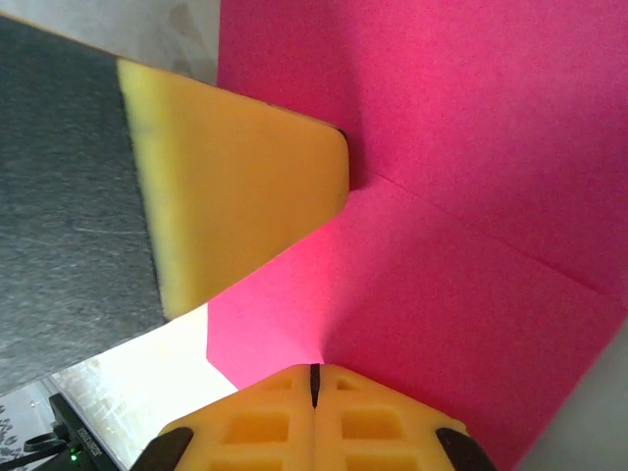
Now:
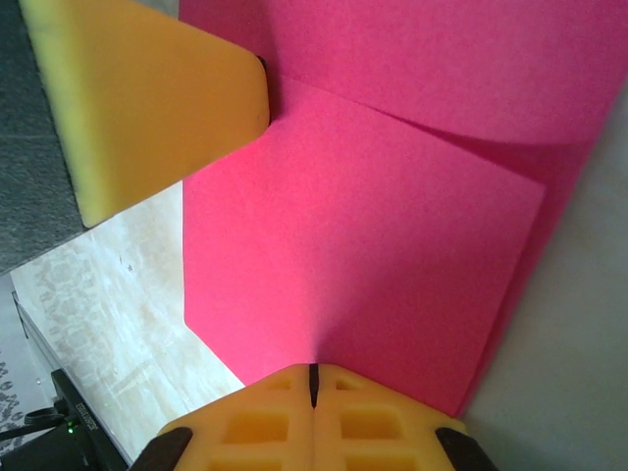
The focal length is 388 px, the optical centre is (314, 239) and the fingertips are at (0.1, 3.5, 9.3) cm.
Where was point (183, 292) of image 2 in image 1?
[206, 330]
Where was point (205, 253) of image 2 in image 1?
[235, 298]
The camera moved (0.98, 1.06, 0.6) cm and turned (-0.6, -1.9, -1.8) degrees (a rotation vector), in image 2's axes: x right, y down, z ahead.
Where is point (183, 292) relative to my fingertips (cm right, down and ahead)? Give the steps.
In image 1: (206, 330)
Lens distortion: small
Corrected for the turn = (206, 330) rotated by (0.6, 1.9, 1.8) degrees = (217, 322)
Disparity in x = 217 − 183 = 34 px
Pixels from centre = 217 − 314 = -97 px
Depth = (focal length × move right − pixels from centre × move ahead) / disparity = (388 × 0.98 − (-97) × 0.6) / 34 = (380.24 − (-58.2)) / 34 = 438.44 / 34 = 12.9 cm
Right of the camera = (x − centre x) × depth / focal length = (183 − 314) × 12.9 / 388 = -4.4 cm
Down from the camera = (y − centre y) × depth / focal length = (292 − 239) × 12.9 / 388 = 1.8 cm
From the fingertips = (right, down, depth) − fingertips = (-4.4, 1.8, 12.9) − (0.1, 3.5, 9.3) = (-4.5, -1.7, 3.6) cm
If I closed now, would that point be between the fingertips? no
